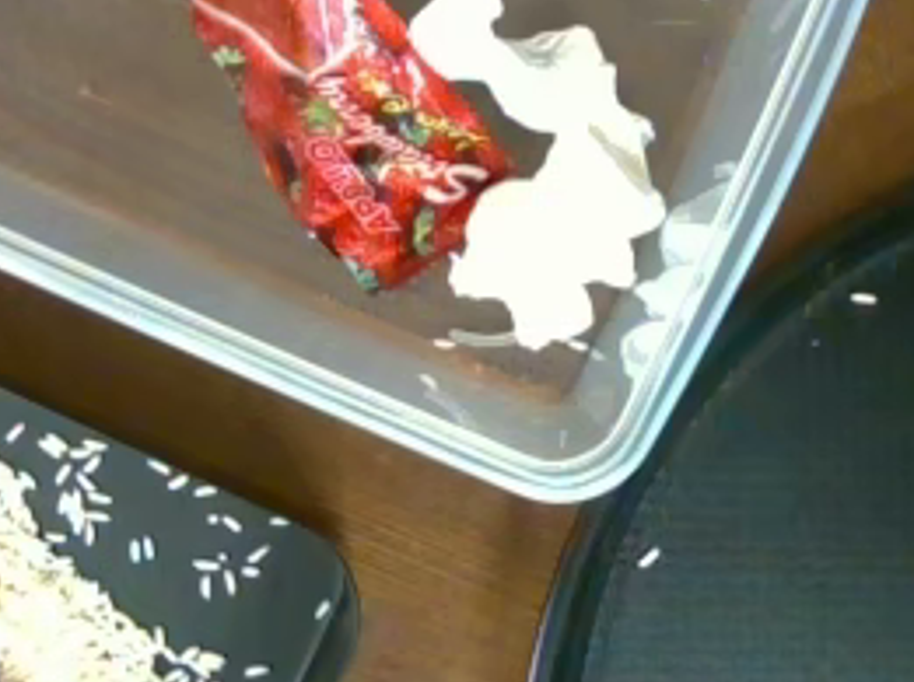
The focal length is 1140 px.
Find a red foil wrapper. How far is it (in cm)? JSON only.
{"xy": [376, 148], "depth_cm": 31.2}
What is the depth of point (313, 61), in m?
0.311
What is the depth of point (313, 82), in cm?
31.1
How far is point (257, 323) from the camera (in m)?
0.305
